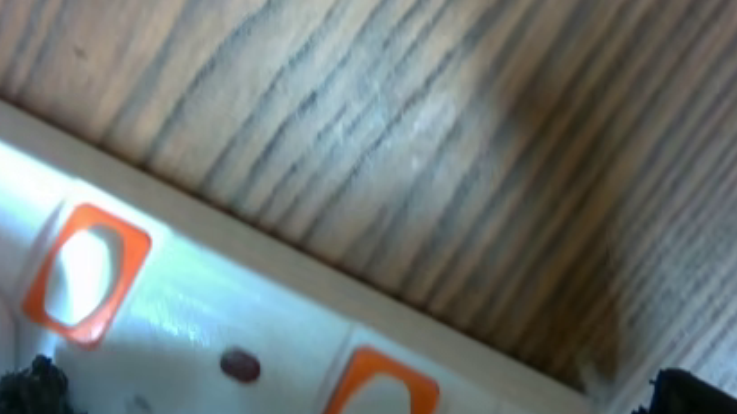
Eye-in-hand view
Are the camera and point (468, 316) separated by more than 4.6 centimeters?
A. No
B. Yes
B
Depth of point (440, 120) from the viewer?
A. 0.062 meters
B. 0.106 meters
B
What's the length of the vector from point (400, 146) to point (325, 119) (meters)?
0.015 meters
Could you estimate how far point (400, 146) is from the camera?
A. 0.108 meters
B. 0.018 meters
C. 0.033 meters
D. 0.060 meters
A
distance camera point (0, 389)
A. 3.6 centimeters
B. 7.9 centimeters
B
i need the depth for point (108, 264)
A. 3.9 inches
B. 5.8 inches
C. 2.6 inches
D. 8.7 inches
A
